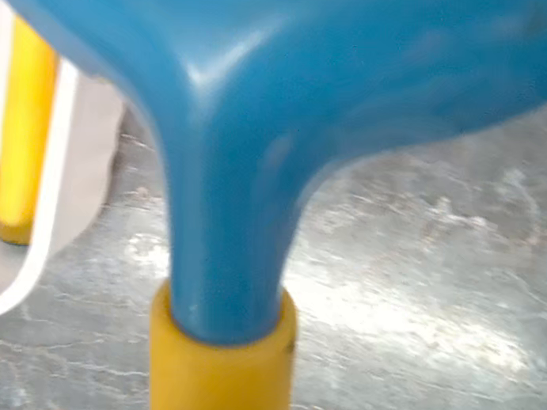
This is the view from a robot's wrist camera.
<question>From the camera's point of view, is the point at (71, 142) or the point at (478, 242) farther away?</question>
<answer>The point at (478, 242)</answer>
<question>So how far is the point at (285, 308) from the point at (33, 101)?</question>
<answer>~0.178 m</answer>
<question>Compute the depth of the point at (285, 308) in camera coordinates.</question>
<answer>~0.073 m</answer>
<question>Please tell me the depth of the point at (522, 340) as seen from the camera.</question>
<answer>~0.219 m</answer>
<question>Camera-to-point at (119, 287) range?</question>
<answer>~0.252 m</answer>
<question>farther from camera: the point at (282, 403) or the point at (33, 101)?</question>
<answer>The point at (33, 101)</answer>
